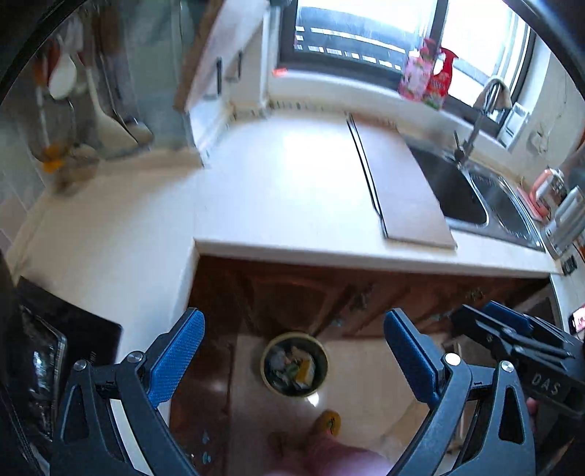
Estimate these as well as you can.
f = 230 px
Input: Find the distance between the surface at (x=347, y=67) and the surface at (x=150, y=392). Measure in millimeters.
Output: 943
Input: Find the distance between the surface at (x=251, y=405) and the surface at (x=340, y=248). Measure in millimeters.
Output: 821
Input: Find the distance between the surface at (x=306, y=96) and the surface at (x=328, y=78). Measure in millimeters.
Output: 103
Input: i need the depth for the surface at (x=150, y=392)
Measure in millimeters.
Output: 56
Input: For the surface at (x=132, y=142) and the surface at (x=251, y=405), which is farther from the camera?
Output: surface at (x=251, y=405)
